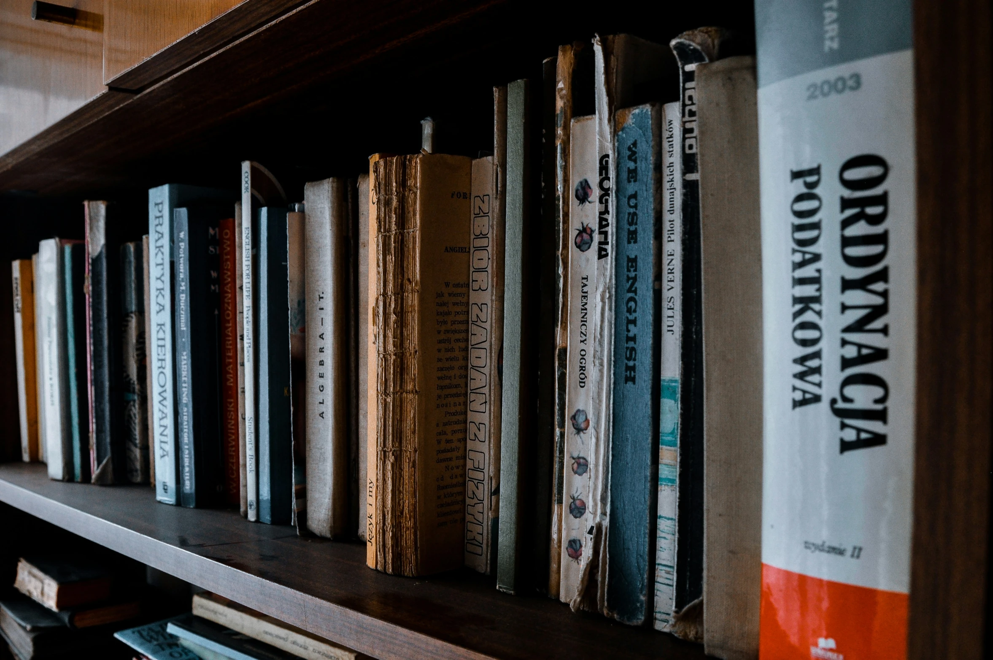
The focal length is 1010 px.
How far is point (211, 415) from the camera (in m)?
0.650
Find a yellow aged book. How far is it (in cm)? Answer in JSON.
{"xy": [422, 361], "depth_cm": 47.4}
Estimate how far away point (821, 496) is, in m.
0.317
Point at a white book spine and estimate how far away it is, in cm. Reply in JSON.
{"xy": [603, 314], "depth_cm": 41.4}
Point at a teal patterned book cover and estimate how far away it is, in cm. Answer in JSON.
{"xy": [635, 366], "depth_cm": 40.3}
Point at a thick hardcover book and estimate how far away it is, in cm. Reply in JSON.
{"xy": [694, 336], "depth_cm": 37.5}
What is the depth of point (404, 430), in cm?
47.4
